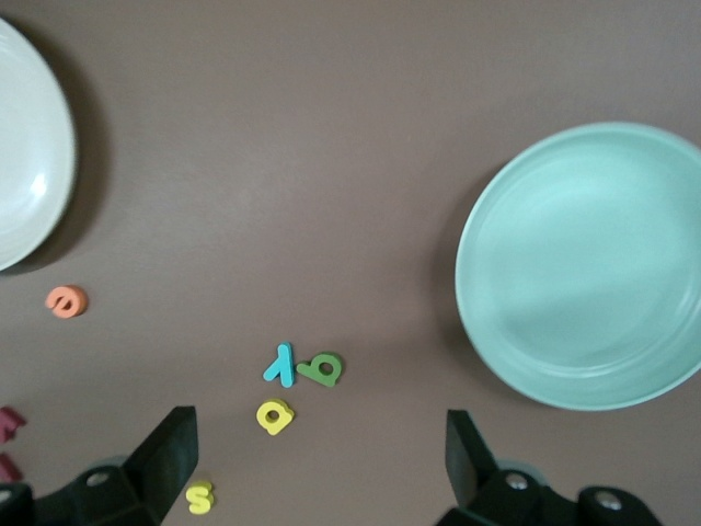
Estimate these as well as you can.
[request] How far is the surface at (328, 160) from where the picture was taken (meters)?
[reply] 0.316 meters
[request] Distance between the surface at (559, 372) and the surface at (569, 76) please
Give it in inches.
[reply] 8.5 inches
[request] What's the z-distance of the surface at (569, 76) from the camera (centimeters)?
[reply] 29.9 centimeters
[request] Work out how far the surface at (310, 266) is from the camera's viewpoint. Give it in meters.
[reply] 0.326 meters
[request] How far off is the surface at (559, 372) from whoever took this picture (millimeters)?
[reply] 317 millimeters
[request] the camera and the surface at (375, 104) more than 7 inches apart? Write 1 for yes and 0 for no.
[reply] 1
